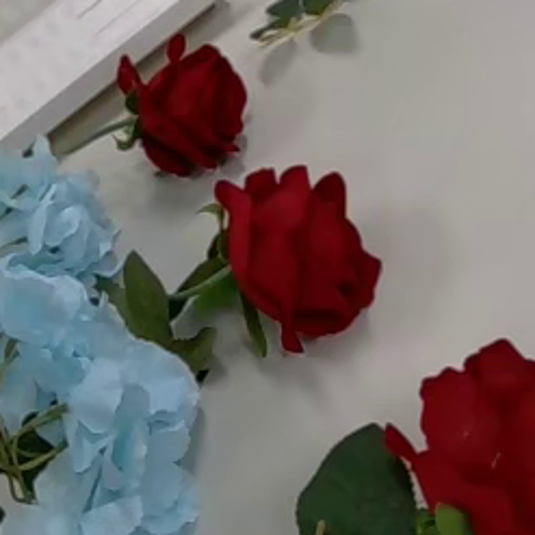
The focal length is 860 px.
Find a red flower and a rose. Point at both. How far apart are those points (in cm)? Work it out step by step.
Red flower: at (533, 466), depth ≈ 25.9 cm
Rose: at (198, 111), depth ≈ 52.1 cm
Difference in the image plane ≈ 18.2 cm
Depth difference = 52.1 − 25.9 = 26.2 cm
Distance = √(difference in the image plane² + depth difference²) = √(18.2² + 26.2²) = 31.9 cm
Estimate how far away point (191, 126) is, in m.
0.522
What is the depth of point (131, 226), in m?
0.567
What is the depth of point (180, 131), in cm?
52.4
